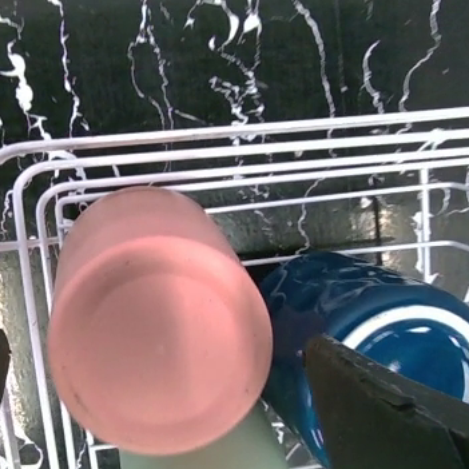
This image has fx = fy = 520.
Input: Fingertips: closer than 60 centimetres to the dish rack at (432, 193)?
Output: Yes.
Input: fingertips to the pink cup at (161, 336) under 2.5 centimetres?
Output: Yes.
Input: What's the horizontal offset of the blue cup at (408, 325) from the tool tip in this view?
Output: Right: 9.0 centimetres.
